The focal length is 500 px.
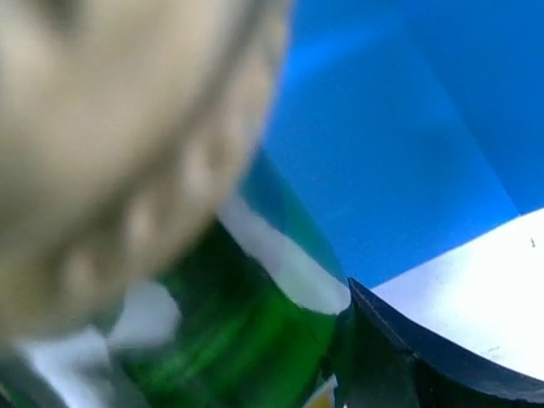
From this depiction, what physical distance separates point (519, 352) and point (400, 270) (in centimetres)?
5.4

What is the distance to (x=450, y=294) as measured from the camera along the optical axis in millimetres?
198

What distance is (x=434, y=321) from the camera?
0.646 feet

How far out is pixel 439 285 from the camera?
0.652 feet

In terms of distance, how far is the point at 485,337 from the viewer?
0.197m

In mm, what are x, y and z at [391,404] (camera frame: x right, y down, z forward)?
(22, 37, 91)

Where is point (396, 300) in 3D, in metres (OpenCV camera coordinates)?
(0.048, 0.038, 0.197)

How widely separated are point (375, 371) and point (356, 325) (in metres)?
0.017

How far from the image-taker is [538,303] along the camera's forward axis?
19.9 centimetres

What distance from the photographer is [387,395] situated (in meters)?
0.094

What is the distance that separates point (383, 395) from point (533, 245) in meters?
0.135

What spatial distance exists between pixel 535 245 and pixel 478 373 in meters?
0.148

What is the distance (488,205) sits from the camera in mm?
203

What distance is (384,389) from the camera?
95mm

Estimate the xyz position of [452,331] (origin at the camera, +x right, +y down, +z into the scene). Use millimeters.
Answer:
(69, 49, 197)

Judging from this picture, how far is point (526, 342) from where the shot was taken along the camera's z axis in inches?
7.73
